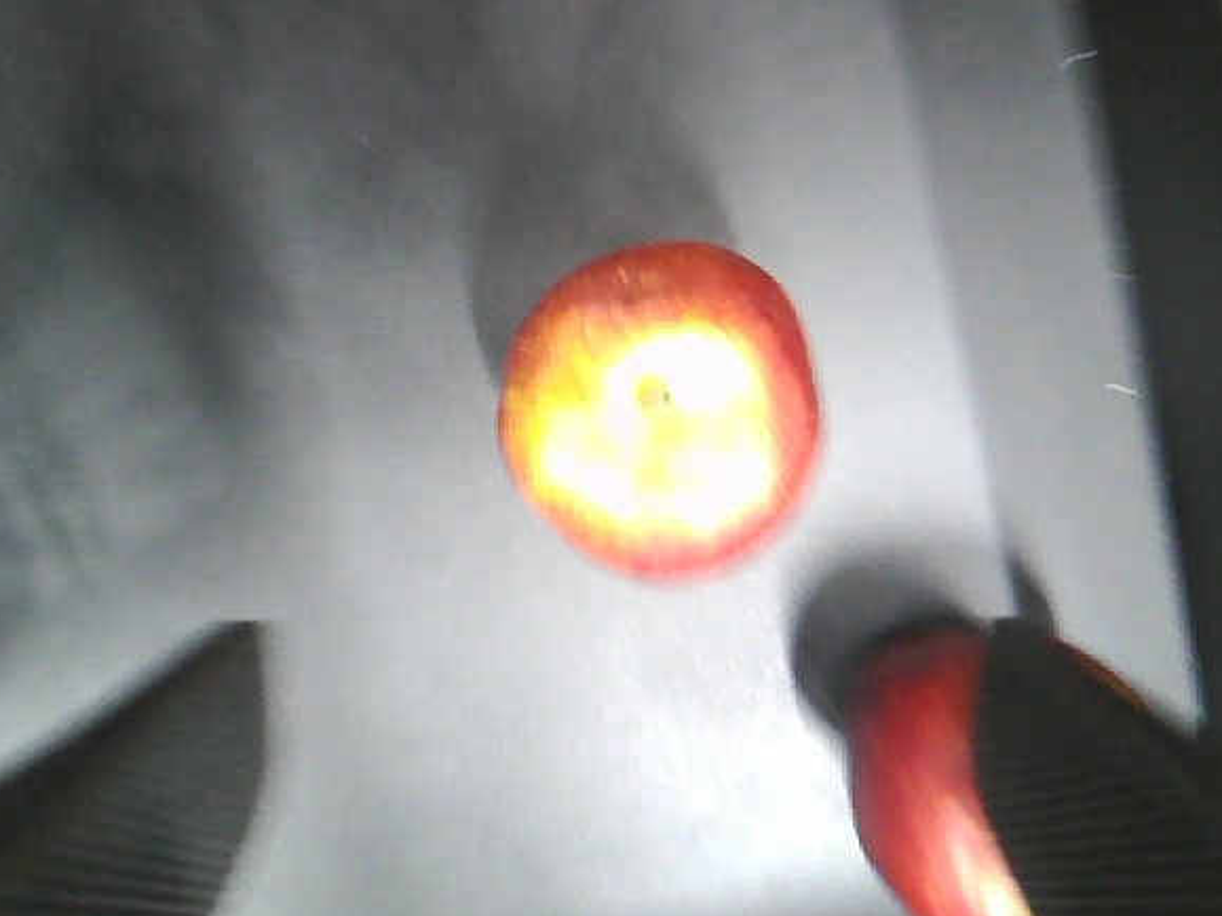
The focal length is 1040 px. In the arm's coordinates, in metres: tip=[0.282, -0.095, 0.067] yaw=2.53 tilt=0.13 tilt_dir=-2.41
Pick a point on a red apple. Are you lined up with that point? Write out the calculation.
Red apple: pixel (659, 408)
Spot straight below the gripper: (622, 492)
Error right in the image ≈ 0.007 m
Error up in the image ≈ 0.017 m
Image right, in the arm's axes = (cos(yaw), sin(yaw)) = (cos(2.53), sin(2.53)) = (-0.819, 0.574)
Image up, in the arm's axes = (-sin(yaw), cos(yaw)) = (-0.574, -0.819)
Move = error right * image right + error up * image up = 0.007 * (-0.819, 0.574) + 0.017 * (-0.574, -0.819) = (-0.015, -0.010) m
Target = tip + move = (0.282, -0.095) + (-0.015, -0.010) = (0.267, -0.105) m
Distance to move = sqrt((-0.015)^2 + (-0.010)^2) = 0.018 m
Lined up (within 0.02 m)? 0.018 < 0.02, so yes
